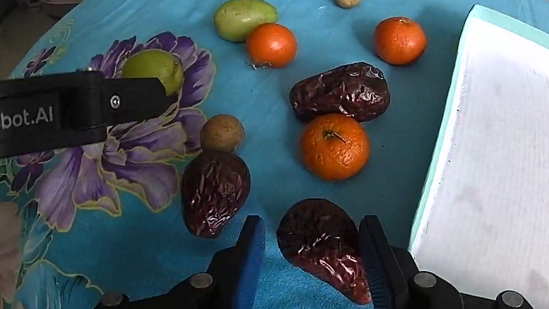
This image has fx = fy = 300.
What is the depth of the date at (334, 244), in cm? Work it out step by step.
True size ~ 2.9 cm
Edge pixels: (315, 277), (351, 218)
Size in the image = sqrt((351 - 315)**2 + (277 - 218)**2) = 69 px
Distance from the camera = focal length * true size / size in the image = 300 * 2.9 / 69 = 12.6 cm
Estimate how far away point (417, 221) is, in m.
0.12
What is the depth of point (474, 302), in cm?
7.0
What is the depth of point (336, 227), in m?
0.12
